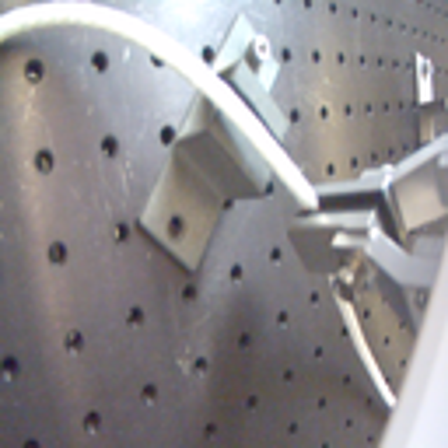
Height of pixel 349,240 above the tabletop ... 6 centimetres.
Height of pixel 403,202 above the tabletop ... 7 centimetres.
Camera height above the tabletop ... 13 centimetres.
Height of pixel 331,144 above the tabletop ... 0 centimetres.
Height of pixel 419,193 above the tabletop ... 8 centimetres.
